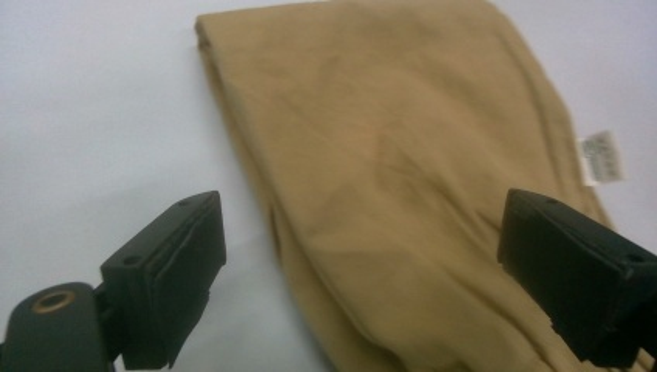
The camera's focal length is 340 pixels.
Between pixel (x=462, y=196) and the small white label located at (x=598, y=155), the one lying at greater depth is the small white label located at (x=598, y=155).
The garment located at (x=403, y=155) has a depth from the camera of 146 mm.
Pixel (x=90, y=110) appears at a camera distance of 136 mm.
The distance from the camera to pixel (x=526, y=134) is 167 mm.
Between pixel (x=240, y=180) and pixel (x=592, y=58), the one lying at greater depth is pixel (x=592, y=58).
